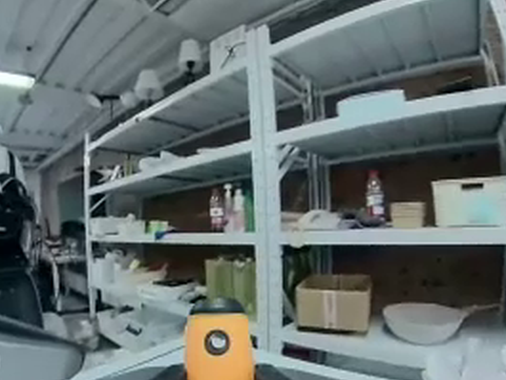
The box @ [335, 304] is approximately 0.274 m in width.
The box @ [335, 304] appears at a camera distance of 1.027 m.
